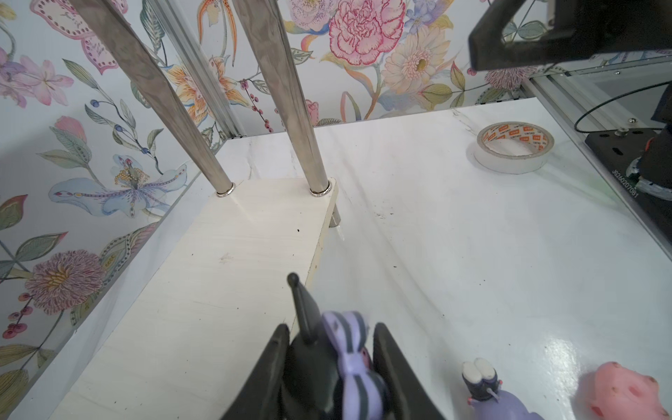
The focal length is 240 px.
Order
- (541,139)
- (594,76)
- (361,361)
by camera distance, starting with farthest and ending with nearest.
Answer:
(594,76), (541,139), (361,361)

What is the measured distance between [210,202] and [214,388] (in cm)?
23.7

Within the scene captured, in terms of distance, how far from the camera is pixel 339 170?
0.440m

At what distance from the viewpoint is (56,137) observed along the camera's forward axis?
0.373 metres

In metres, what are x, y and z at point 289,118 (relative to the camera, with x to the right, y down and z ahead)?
(-0.044, -0.082, 0.243)

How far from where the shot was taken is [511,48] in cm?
10.7

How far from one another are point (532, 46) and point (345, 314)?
0.141 m

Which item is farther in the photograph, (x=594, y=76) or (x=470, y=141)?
(x=594, y=76)

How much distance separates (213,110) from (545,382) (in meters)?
0.779

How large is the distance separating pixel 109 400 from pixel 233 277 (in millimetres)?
128

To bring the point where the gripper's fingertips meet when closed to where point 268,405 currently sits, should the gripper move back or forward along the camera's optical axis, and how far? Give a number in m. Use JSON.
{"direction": "back", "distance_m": 0.033}

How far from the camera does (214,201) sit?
35.5 cm

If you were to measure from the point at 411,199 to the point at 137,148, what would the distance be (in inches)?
21.49

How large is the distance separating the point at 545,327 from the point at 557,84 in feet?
1.529

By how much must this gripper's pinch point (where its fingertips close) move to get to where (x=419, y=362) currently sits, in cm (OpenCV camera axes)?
(8.2, 8.8, 12.7)

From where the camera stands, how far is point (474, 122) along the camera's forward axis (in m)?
0.437

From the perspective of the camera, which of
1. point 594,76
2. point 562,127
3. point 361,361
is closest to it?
point 361,361

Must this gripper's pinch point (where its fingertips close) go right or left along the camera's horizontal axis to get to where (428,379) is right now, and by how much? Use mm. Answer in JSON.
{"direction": "right", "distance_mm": 87}

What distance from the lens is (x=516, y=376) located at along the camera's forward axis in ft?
0.652

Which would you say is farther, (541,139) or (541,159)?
(541,139)

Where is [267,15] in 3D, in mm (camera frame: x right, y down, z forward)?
(-51, -139, 186)

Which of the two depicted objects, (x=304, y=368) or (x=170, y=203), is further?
(x=170, y=203)

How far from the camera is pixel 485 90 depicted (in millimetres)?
522

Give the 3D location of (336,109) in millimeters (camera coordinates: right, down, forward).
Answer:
(10, -230, 615)

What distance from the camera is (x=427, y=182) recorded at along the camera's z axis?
0.367 meters

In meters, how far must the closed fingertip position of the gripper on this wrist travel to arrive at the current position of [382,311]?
0.183

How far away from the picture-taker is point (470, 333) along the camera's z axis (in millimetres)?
226
